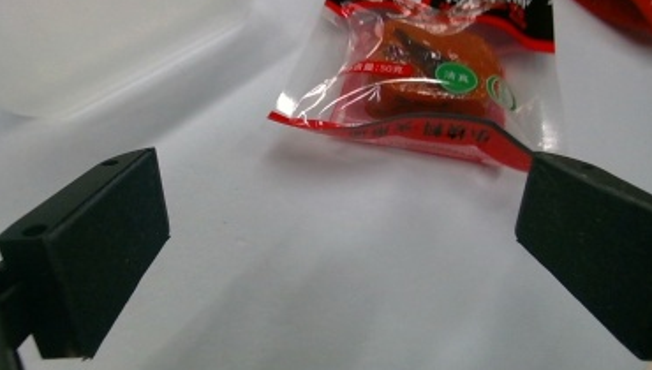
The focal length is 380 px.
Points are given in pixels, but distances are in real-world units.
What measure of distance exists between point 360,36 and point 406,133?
0.195 ft

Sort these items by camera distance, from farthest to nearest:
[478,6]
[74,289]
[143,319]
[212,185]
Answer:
[478,6] > [212,185] > [143,319] > [74,289]

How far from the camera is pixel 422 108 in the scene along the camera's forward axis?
15.3cm

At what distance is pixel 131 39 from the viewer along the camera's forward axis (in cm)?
16.5

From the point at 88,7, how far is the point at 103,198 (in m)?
0.114

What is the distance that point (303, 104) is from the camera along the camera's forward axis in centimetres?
16.5

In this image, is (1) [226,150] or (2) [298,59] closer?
(1) [226,150]

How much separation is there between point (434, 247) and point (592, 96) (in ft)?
0.399

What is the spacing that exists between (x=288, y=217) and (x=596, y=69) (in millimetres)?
179

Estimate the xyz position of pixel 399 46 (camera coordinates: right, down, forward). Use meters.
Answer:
(0.031, -0.059, 0.163)

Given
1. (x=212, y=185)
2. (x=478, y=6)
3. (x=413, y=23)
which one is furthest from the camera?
(x=478, y=6)

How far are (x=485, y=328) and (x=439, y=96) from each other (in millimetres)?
86

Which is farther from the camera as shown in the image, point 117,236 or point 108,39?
point 108,39

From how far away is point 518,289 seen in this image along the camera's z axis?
5.40 inches

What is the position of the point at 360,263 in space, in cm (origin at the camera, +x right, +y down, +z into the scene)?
(1.2, 2.8, 14.0)

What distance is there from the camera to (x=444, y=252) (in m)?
0.143

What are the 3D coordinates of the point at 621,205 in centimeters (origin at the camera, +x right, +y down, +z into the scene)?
(5.3, 0.4, 7.0)

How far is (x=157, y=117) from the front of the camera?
0.171m

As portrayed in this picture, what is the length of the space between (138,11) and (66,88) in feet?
0.151

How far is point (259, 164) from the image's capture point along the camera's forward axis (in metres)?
0.160

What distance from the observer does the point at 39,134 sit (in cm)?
16.3

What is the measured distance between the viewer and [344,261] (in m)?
0.140

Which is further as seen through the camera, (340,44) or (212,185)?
(340,44)
